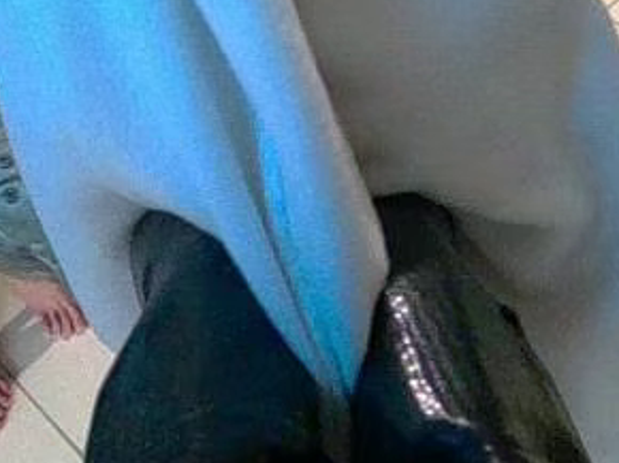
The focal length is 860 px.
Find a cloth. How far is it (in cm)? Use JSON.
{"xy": [265, 1], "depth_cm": 6.0}
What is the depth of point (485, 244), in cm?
8.7
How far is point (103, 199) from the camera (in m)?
0.083
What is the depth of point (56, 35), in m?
0.075
